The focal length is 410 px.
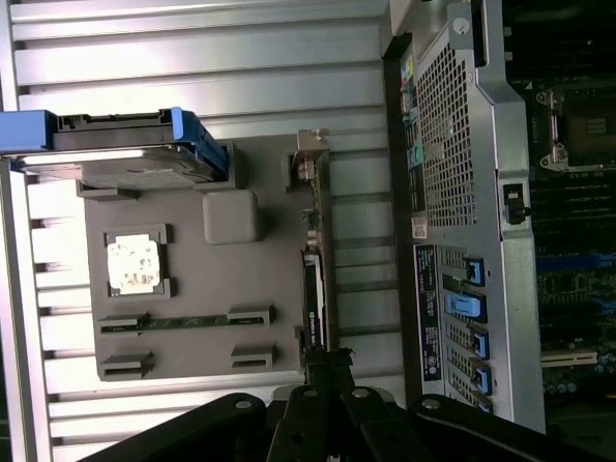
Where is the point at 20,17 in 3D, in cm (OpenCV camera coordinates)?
(-25.7, -19.1, 36.3)

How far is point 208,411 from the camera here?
9.6cm

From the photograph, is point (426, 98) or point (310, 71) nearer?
point (426, 98)

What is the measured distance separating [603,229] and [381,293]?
199 mm

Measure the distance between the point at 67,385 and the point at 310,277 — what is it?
258mm

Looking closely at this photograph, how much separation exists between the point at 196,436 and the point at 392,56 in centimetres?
33.7

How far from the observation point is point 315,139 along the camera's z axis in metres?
0.242

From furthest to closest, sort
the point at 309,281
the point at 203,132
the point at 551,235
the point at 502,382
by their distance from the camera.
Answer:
the point at 551,235
the point at 309,281
the point at 203,132
the point at 502,382

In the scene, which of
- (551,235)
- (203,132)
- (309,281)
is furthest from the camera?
(551,235)

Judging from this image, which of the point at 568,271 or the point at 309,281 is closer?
the point at 309,281

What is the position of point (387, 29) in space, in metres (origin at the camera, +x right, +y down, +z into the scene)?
(0.064, -0.160, 0.328)

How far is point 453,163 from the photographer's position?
0.257m

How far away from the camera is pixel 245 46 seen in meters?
0.366

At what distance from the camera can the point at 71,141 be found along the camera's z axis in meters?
0.211

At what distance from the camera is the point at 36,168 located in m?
0.225

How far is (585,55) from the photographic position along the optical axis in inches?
13.87

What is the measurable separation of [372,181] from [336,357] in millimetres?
245

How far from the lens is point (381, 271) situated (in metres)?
0.368

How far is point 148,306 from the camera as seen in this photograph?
0.357m

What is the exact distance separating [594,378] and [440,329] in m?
0.140

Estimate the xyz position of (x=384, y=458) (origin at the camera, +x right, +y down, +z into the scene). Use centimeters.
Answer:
(1.5, 4.3, 7.6)

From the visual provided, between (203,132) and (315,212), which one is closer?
(203,132)

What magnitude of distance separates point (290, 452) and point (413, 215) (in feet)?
0.944
